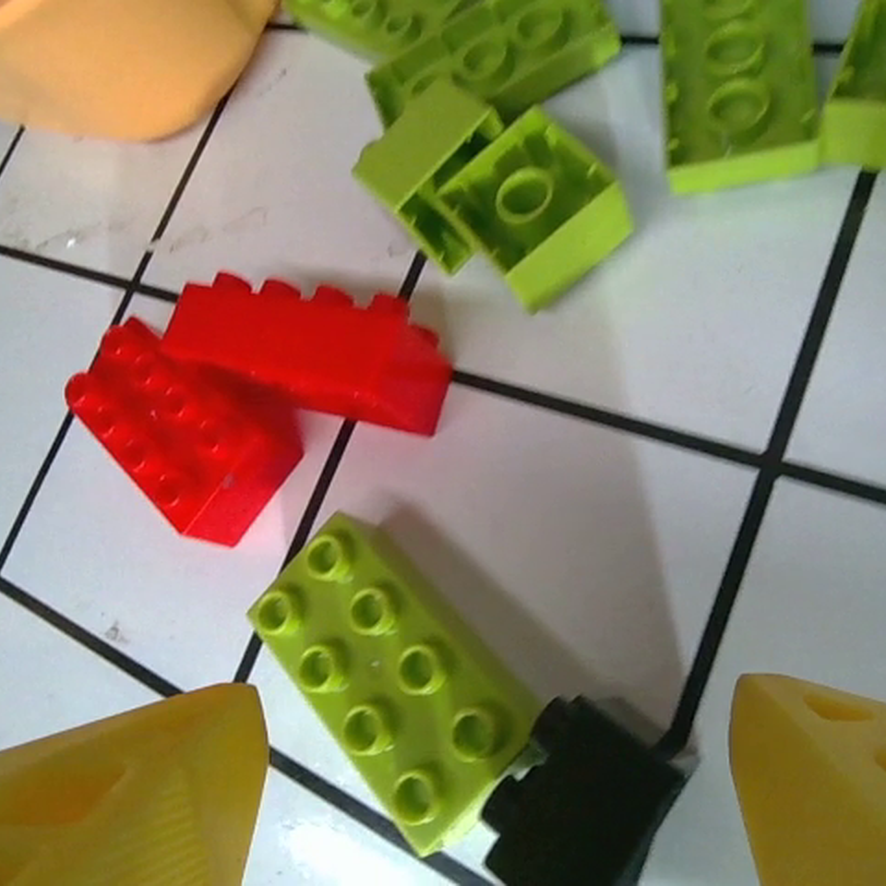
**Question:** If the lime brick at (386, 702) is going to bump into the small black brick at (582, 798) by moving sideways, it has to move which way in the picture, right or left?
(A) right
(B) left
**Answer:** (A) right

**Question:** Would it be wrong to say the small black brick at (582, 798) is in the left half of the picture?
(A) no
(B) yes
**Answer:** (B) yes

